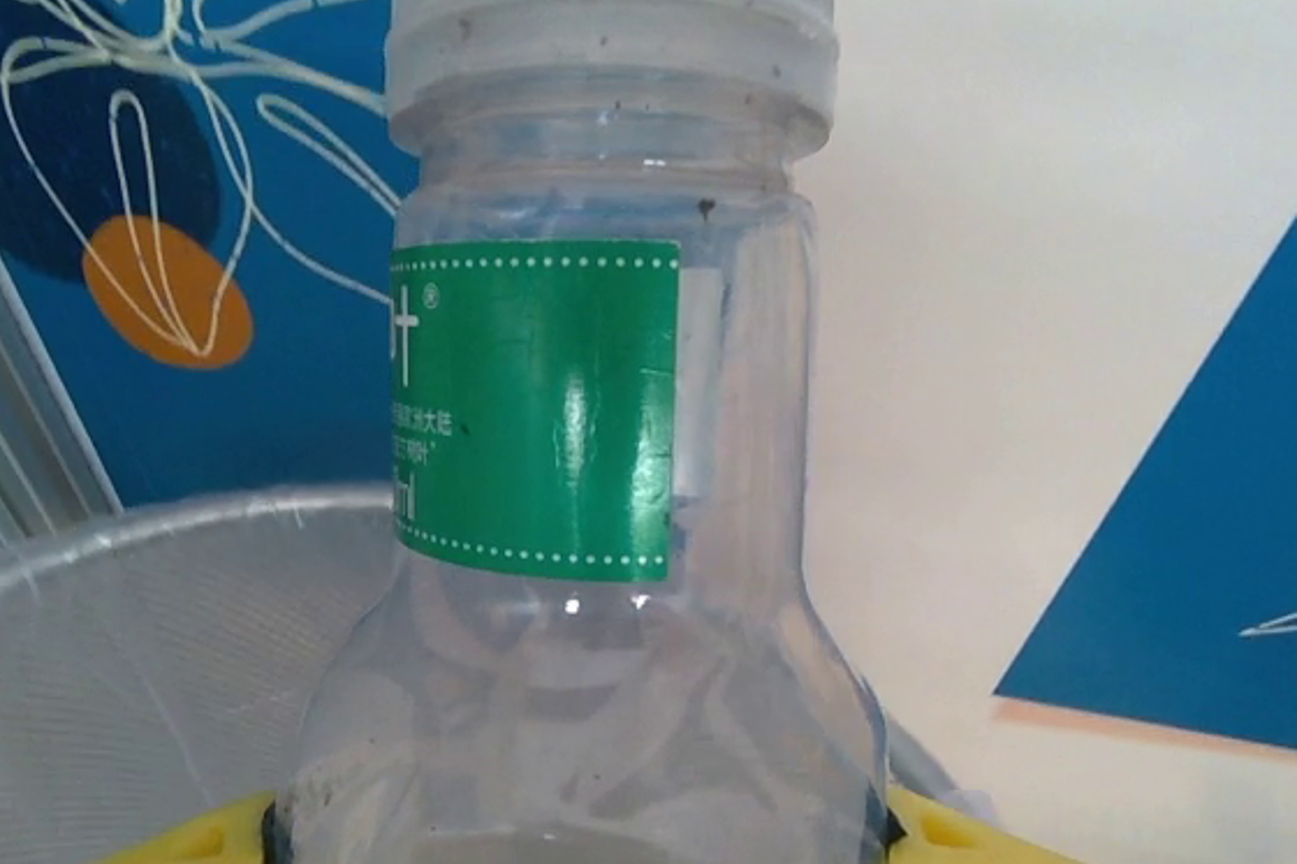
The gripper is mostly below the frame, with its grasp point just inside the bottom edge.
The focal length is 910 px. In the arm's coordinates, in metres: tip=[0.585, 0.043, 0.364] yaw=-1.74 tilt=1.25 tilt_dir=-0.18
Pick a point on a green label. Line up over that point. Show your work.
Green label: at (533, 348)
Where the gripper would land: (572, 849)
Error right in the image ≈ -0.004 m
Error up in the image ≈ 0.017 m
Image right, in the arm's axes = (cos(yaw), sin(yaw)) = (cos(-1.74), sin(-1.74)) = (-0.168, -0.986)
Image up, in the arm's axes = (-sin(yaw), cos(yaw)) = (0.986, -0.168)
Move = error right × image right + error up × image up = -0.004 × (-0.168, -0.986) + 0.017 × (0.986, -0.168) = (0.017, 0.001) m
Target = tip + move = (0.585, 0.043) + (0.017, 0.001) = (0.602, 0.044) m
Length of the move = √(0.017² + 0.001²) = 0.017 m
Lined up already (within 0.02 m)? 0.017 < 0.02, so yes
